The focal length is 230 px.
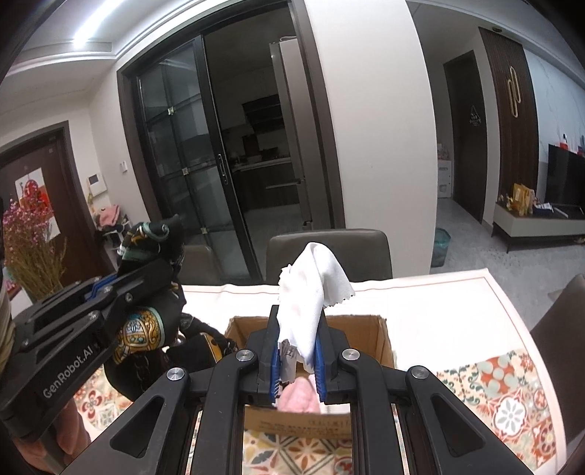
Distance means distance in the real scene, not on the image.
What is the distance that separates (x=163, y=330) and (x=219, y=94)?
391.1cm

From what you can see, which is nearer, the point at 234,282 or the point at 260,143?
the point at 234,282

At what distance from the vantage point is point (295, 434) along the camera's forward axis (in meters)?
0.246

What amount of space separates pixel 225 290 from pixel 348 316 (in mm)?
477

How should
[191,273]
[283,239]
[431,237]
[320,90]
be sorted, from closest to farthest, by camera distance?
[283,239] < [191,273] < [320,90] < [431,237]

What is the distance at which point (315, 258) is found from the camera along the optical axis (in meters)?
0.129

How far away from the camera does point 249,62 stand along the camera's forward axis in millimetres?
2498

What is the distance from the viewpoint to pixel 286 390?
0.262 metres

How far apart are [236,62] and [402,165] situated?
276.3 cm

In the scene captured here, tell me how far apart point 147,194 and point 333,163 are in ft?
4.952

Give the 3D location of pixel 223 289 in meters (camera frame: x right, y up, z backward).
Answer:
(-0.216, -0.160, -0.681)

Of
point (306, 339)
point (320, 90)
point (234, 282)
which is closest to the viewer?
point (306, 339)

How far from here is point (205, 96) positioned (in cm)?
124.6

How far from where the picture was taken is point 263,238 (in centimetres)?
271.0

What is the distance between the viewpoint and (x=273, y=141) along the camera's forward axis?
3.472 metres

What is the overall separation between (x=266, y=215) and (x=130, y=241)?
10.887 feet

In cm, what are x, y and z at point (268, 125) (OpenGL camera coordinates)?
(-37.6, 176.1, -327.0)

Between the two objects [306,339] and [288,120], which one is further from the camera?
[288,120]

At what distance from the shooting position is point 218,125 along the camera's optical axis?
4.432 ft

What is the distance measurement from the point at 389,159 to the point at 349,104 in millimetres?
376

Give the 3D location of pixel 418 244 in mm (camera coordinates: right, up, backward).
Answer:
(819, -35, -1330)

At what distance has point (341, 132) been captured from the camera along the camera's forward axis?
3.727 ft

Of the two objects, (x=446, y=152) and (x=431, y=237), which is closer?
(x=431, y=237)
